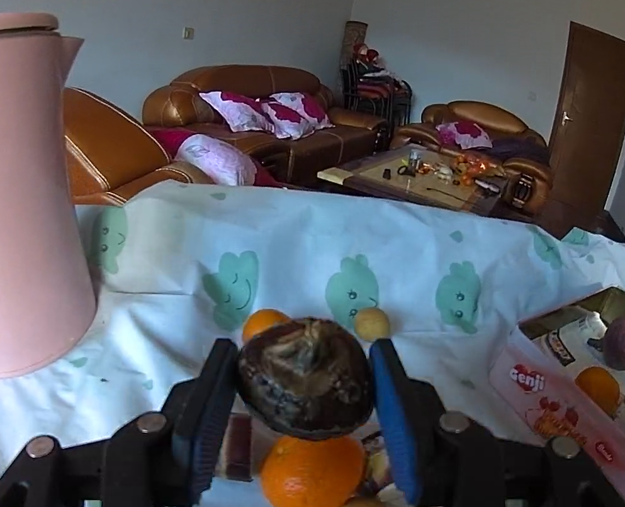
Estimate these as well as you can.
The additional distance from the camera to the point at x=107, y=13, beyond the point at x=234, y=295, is 58.3 in.
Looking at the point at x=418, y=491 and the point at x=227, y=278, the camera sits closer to the point at x=418, y=491.
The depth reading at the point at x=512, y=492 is 2.5 in.
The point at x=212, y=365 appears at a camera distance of 4.0 in.
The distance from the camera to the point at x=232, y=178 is 49.4 in.
